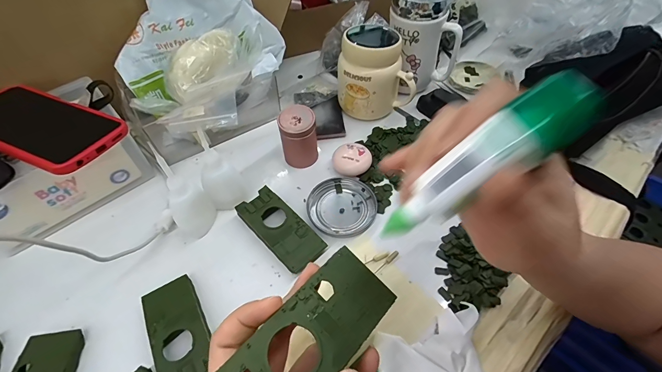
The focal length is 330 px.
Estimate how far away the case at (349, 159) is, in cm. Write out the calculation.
Edges: (331, 159), (372, 159)
Physical span ≈ 5.1 cm
Span in the image = 372 - 331 = 41 px
Depth = focal length · physical span / span in the image = 330 · 5.1 / 41 = 41.0 cm
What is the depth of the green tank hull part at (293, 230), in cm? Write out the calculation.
Edges: (253, 199), (312, 261)
Physical span ≈ 9.5 cm
Span in the image = √((312 - 253)² + (261 - 199)²) = 86 px
Depth = focal length · physical span / span in the image = 330 · 9.5 / 86 = 36.5 cm
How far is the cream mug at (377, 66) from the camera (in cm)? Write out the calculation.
Edges: (376, 25), (376, 120)
Physical span ≈ 13.0 cm
Span in the image = 120 - 25 = 95 px
Depth = focal length · physical span / span in the image = 330 · 13.0 / 95 = 45.2 cm
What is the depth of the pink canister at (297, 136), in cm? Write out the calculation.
Edges: (293, 104), (306, 167)
Physical span ≈ 8.0 cm
Span in the image = √((306 - 293)² + (167 - 104)²) = 64 px
Depth = focal length · physical span / span in the image = 330 · 8.0 / 64 = 41.2 cm
